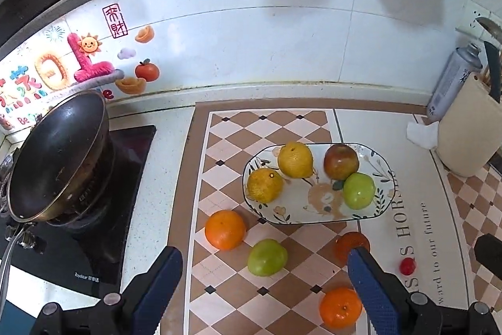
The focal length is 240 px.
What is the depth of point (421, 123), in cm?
50.8
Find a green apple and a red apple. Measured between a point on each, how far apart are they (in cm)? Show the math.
Green apple: at (359, 190), depth ≈ 36.1 cm
Red apple: at (340, 162), depth ≈ 38.5 cm
Difference across the image ≈ 5.2 cm
Depth difference = 38.5 − 36.1 = 2.4 cm
Total distance = √(difference across the image² + depth difference²) = √(5.2² + 2.4²) = 5.7 cm
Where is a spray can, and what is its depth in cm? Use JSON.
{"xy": [453, 83], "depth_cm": 39.2}
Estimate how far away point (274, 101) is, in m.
0.54
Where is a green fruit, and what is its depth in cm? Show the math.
Location: (267, 258)
Edges: (248, 257), (288, 257)
Apparent span = 288 − 248 = 40 px
True span ≈ 5.7 cm
Depth = focal length × true span ÷ apparent span = 240 × 5.7 ÷ 40 = 34.2 cm
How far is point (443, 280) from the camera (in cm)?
32.3
